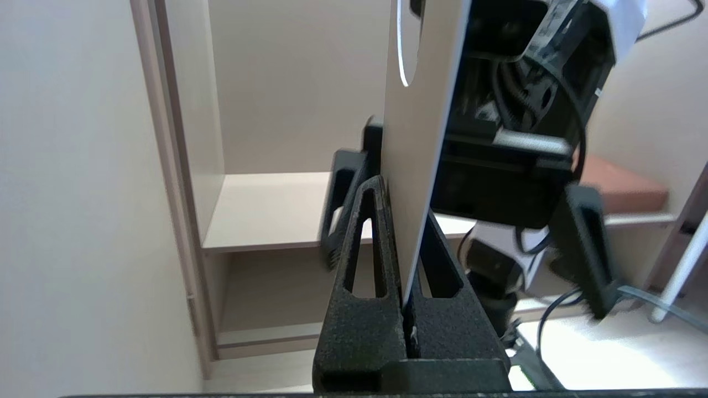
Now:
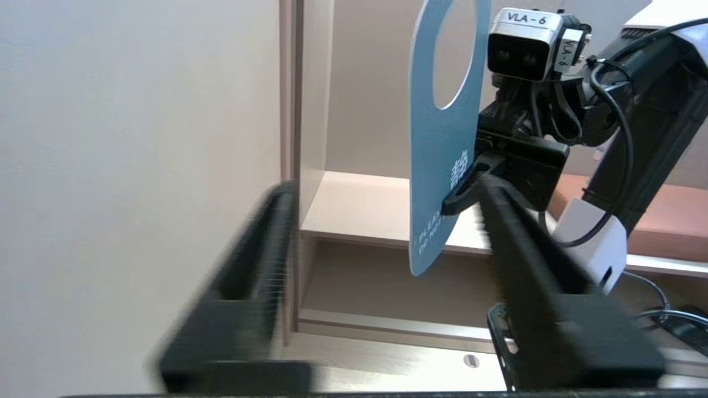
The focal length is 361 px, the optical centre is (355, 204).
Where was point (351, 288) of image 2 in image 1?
[275, 298]
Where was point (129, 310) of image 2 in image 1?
out of view
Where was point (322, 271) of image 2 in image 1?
[240, 285]
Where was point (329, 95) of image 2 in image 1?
[220, 90]
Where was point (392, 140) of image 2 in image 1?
[297, 133]
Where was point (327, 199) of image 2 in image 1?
[233, 207]
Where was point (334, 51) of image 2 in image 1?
[218, 39]
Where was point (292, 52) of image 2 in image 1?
[158, 41]
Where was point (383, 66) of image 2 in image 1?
[276, 53]
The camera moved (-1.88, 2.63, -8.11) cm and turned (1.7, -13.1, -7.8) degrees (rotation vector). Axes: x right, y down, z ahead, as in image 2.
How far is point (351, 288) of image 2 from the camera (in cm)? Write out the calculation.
In image 1: (275, 298)
Lens distortion: small
With the camera's turn undone = (275, 298) rotated by (-1.7, 13.1, 7.8) degrees = (346, 301)
Parallax in y = 301 - 288 = 13 px
Pixels from centre = 301 - 204 = 97 px
Depth = (focal length * move down - pixels from centre * move ahead) / parallax = (361 * 2.63 - 97 * (-8.11)) / 13 = (949.43 - (-786.67)) / 13 = 1736.1 / 13 = 133.5 cm
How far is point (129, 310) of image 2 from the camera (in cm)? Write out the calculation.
In image 1: out of view, so can't triangulate
Estimated depth: about 33.0 cm
